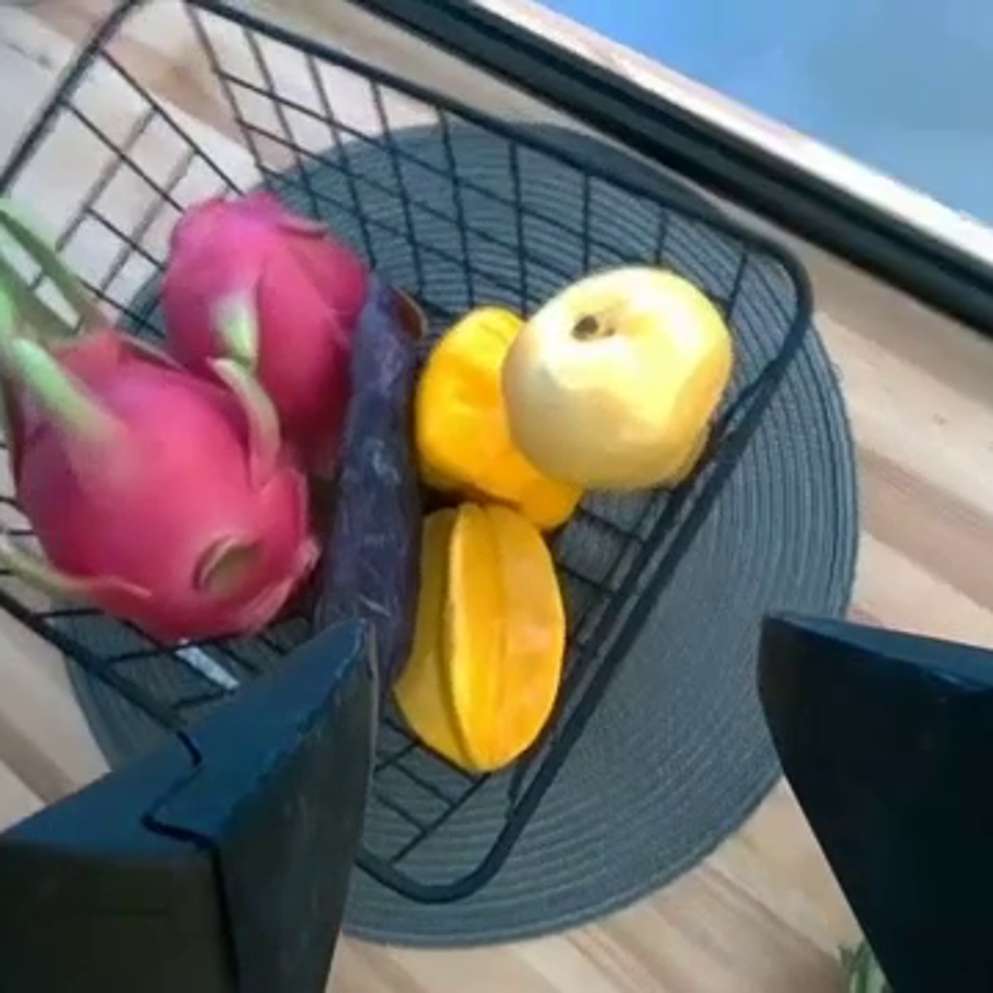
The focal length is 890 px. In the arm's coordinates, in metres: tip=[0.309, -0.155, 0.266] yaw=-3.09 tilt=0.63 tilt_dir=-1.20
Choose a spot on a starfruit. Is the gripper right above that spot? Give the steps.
Starfruit: pixel (489, 633)
Spot straight below the gripper: (664, 697)
Offset right in the picture ≈ -0.060 m
Offset up in the picture ≈ 0.022 m
Picture right, in the arm's axes = (cos(yaw), sin(yaw)) = (cos(-3.09), sin(-3.09)) = (-0.999, -0.052)
Picture up, in the arm's axes = (-sin(yaw), cos(yaw)) = (0.052, -0.999)
Move = offset right · picture right + offset up · picture up = -0.060 · (-0.999, -0.052) + 0.022 · (0.052, -0.999) = (0.061, -0.019) m
New position = tip + move = (0.309, -0.155) + (0.061, -0.019) = (0.370, -0.174) m
Distance to move = √(0.061² + (-0.019)²) = 0.064 m
Lined up (within 0.02 m)? 0.064 ≥ 0.02, so no
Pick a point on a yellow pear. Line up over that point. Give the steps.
Yellow pear: pixel (619, 373)
Spot straight below the gripper: (664, 697)
Offset right in the picture ≈ -0.004 m
Offset up in the picture ≈ 0.094 m
Picture right, in the arm's axes = (cos(yaw), sin(yaw)) = (cos(-3.09), sin(-3.09)) = (-0.999, -0.052)
Picture up, in the arm's axes = (-sin(yaw), cos(yaw)) = (0.052, -0.999)
Move = offset right · picture right + offset up · picture up = -0.004 · (-0.999, -0.052) + 0.094 · (0.052, -0.999) = (0.009, -0.094) m
New position = tip + move = (0.309, -0.155) + (0.009, -0.094) = (0.318, -0.249) m
Distance to move = √(0.009² + (-0.094)²) = 0.094 m
Lined up already (within 0.02 m)? 0.094 ≥ 0.02, so no
